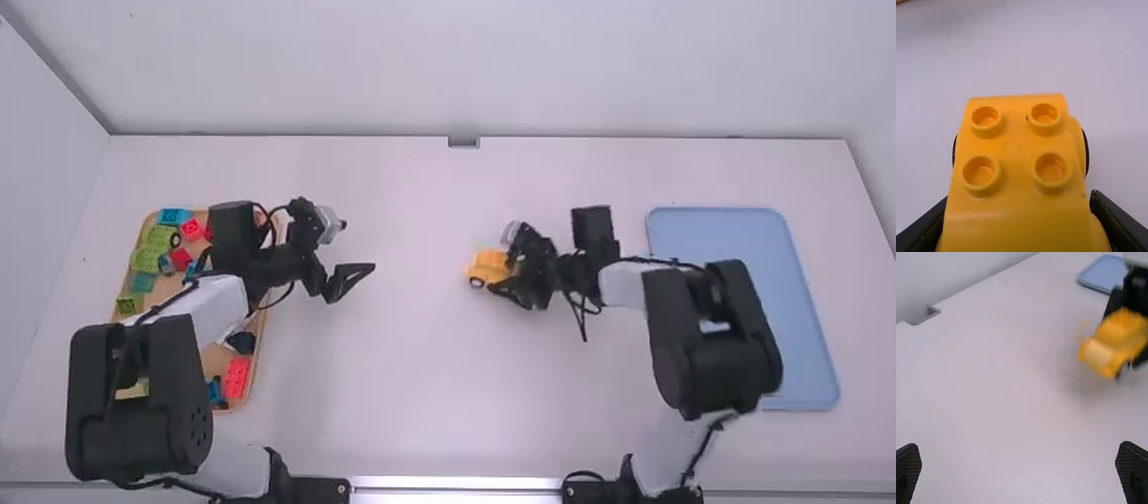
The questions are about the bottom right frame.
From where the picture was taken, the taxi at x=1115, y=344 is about 22.6 cm away.
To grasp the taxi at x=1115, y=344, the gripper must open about 5.6 cm.
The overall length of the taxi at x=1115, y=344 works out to 9.0 cm.
